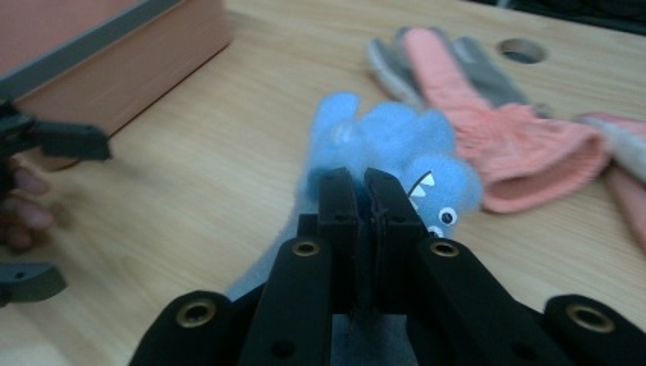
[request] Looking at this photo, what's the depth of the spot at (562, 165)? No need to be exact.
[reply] I'd say 229 mm.
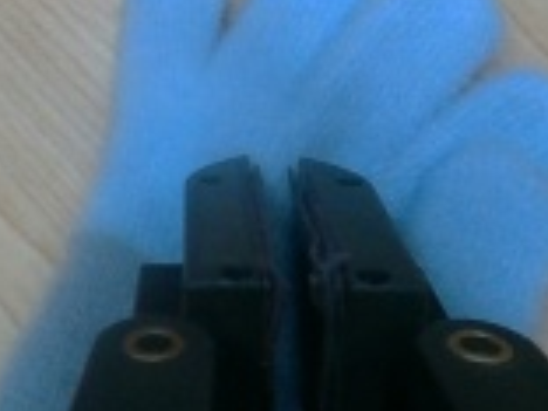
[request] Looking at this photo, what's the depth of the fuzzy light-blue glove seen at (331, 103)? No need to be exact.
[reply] I'd say 105 mm.
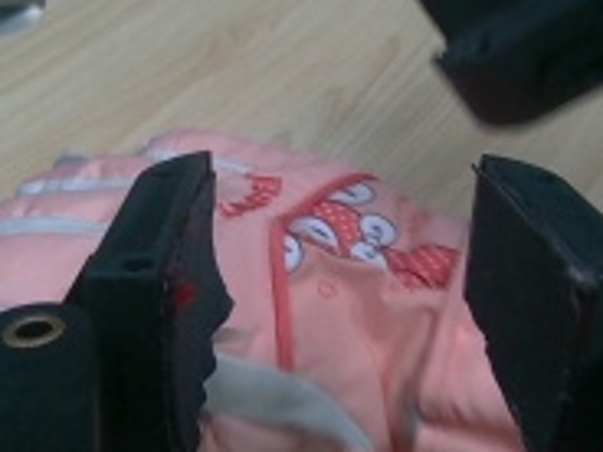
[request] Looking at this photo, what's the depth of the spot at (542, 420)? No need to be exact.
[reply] I'd say 81 mm.
